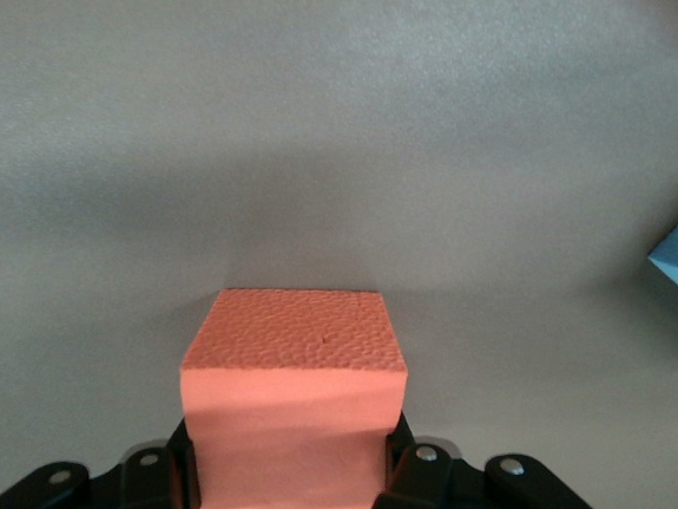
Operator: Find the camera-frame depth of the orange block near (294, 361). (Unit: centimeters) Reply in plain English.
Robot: Maybe 12.4 cm.
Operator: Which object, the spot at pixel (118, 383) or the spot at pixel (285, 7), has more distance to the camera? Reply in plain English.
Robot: The spot at pixel (118, 383) is deeper.
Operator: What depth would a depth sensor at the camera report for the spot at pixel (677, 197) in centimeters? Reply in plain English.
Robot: Estimated at 17.2 cm.
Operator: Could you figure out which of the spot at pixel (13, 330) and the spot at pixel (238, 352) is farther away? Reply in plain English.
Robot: The spot at pixel (13, 330), I'd say.
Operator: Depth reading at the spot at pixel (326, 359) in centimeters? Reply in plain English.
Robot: 12.6 cm.
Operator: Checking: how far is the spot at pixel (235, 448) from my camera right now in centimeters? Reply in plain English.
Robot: Roughly 12.6 cm from the viewpoint.
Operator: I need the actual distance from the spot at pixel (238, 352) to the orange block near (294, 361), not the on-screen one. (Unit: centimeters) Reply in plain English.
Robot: My estimate is 1.6 cm.
